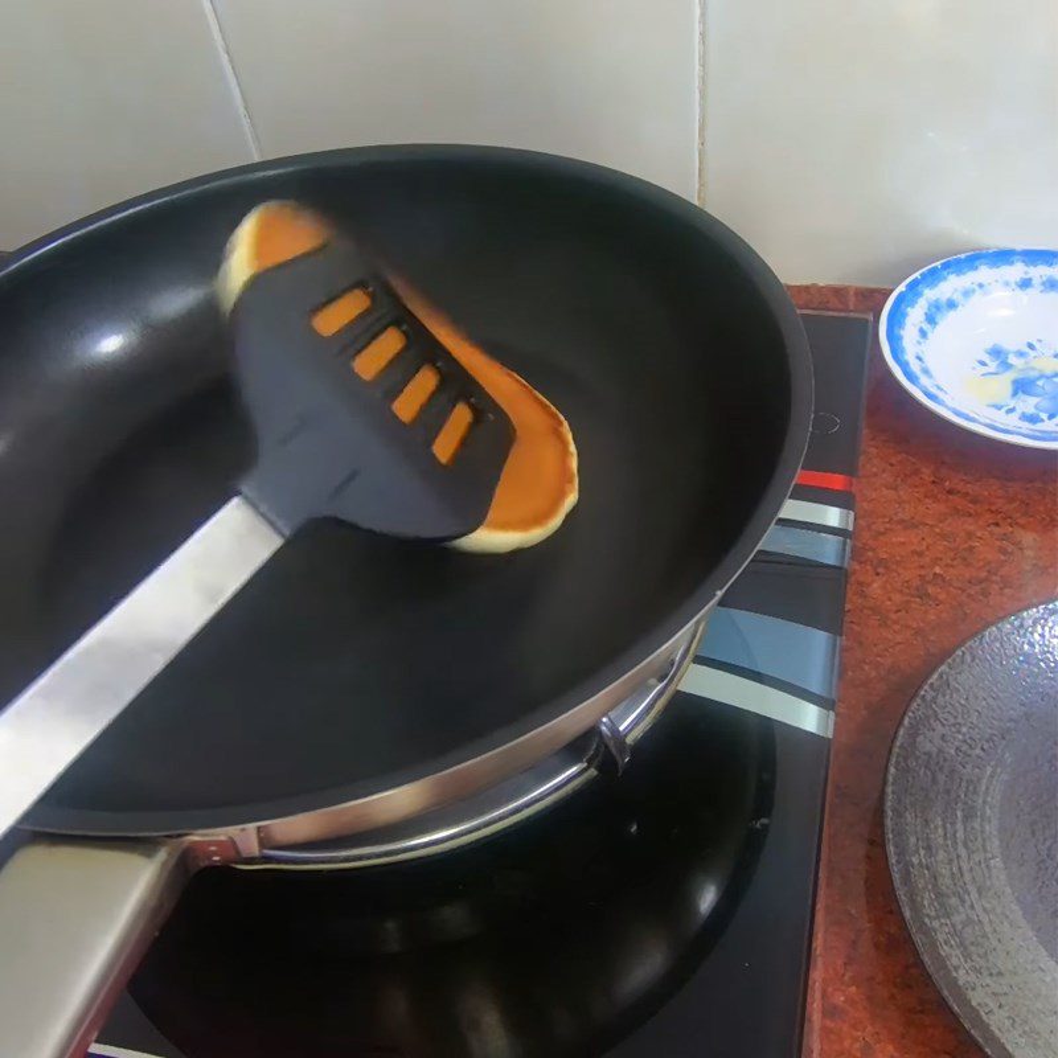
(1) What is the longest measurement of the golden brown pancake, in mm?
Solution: around 115 millimeters
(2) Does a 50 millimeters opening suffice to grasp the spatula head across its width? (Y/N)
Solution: N
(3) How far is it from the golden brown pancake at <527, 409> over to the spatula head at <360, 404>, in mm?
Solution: around 58 millimeters
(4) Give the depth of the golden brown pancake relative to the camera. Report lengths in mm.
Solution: around 483 millimeters
